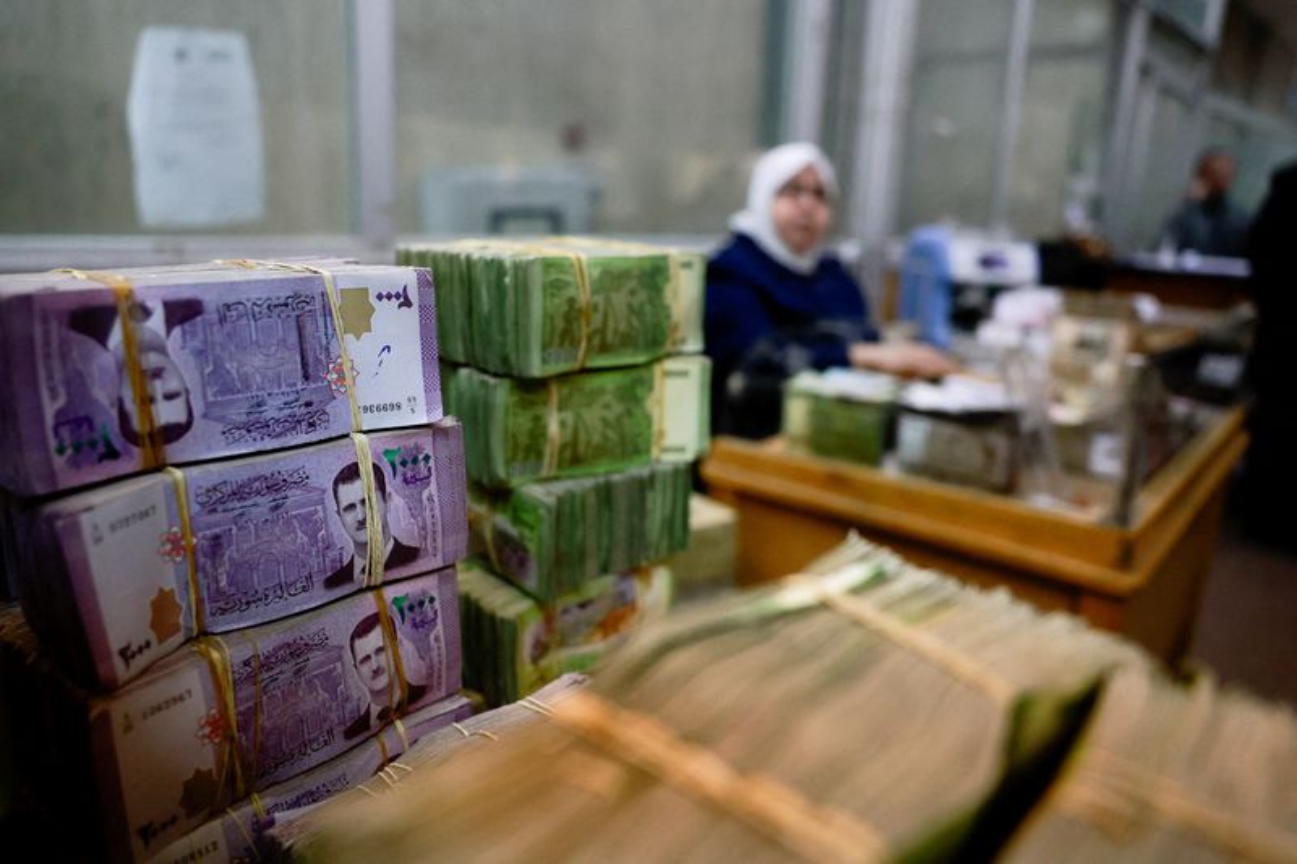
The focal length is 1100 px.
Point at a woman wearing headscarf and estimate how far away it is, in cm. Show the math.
Location: (788, 299)
Edge pixels: (775, 432), (795, 143)
Span in the image = √((795 - 775)² + (432 - 143)²) = 290 px
Actual span ≈ 59.6 cm
Distance from the camera = focal length × actual span / span in the image = 1100 × 59.6 / 290 = 226.1 cm
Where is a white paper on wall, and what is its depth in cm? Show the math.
Location: (195, 128)
Edge pixels: (187, 28), (203, 226)
Span in the image = √((203 - 187)² + (226 - 28)²) = 199 px
Actual span ≈ 32.4 cm
Distance from the camera = focal length × actual span / span in the image = 1100 × 32.4 / 199 = 179.1 cm
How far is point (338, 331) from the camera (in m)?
0.764
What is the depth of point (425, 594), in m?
0.821
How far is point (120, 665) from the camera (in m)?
0.698
